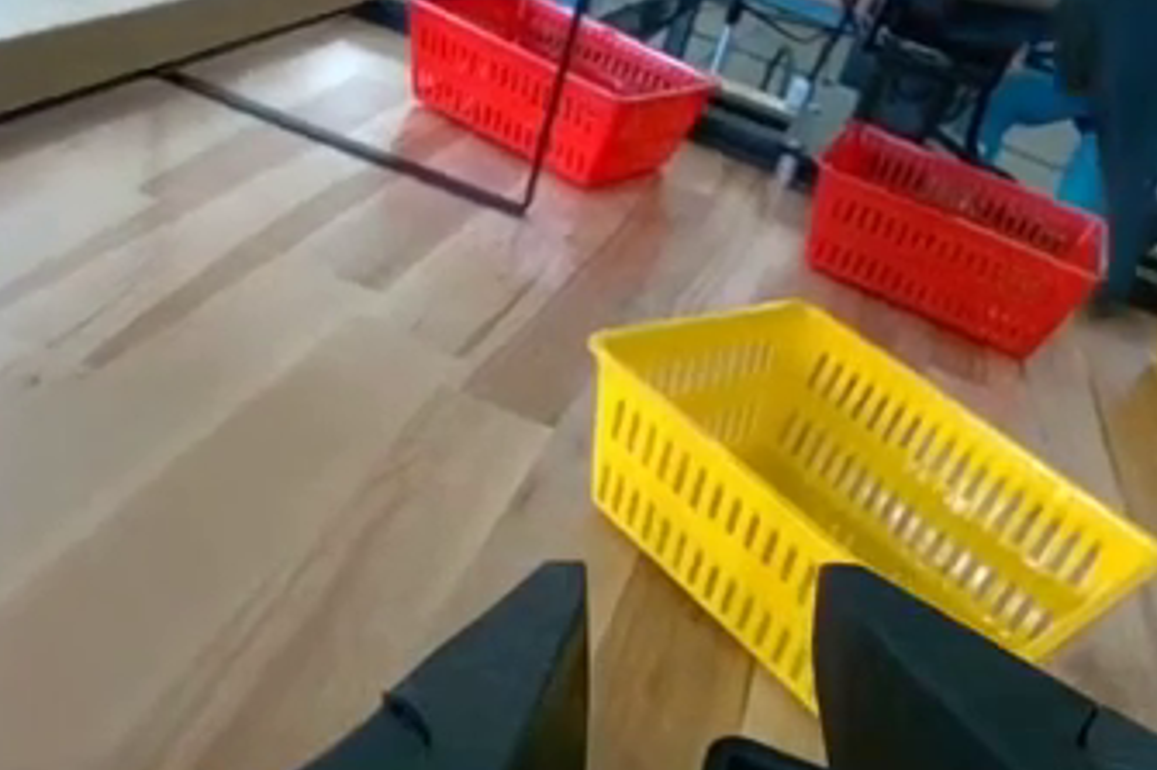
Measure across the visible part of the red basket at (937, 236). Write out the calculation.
Real size ≈ 14.0 cm
Edges: (818, 184), (1081, 299)
Apparent size = √((1081 − 818)² + (299 − 184)²) = 287 px
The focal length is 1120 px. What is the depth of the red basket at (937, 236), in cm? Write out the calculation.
Distance = focal length × real size / apparent size = 1120 × 14.0 / 287 = 54.6 cm
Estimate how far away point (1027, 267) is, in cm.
54.4
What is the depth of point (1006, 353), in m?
0.57
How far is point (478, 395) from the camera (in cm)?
40.0
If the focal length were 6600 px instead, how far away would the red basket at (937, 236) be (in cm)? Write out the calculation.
Distance = focal length × real size / apparent size = 6600 × 14.0 / 287 = 322.0 cm
